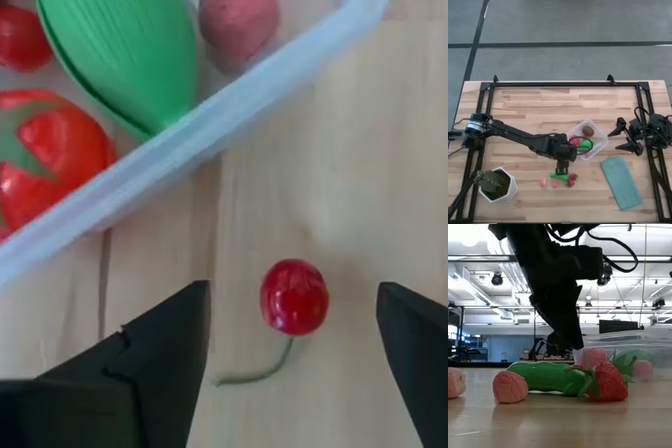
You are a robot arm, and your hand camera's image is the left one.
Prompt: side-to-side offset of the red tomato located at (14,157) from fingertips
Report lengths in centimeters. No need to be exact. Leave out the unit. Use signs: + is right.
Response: -8

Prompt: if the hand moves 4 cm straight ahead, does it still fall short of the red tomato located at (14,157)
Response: Nope.

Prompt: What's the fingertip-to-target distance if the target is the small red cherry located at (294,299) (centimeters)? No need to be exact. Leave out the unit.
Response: 3

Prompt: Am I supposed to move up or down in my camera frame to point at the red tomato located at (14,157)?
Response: up

